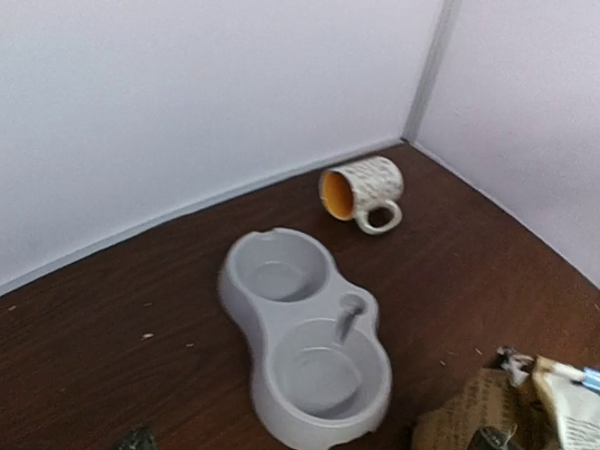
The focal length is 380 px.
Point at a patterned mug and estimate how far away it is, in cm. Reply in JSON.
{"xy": [357, 188], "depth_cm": 58.0}
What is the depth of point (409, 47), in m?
0.729
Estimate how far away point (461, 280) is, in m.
0.588
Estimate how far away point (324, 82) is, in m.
0.646
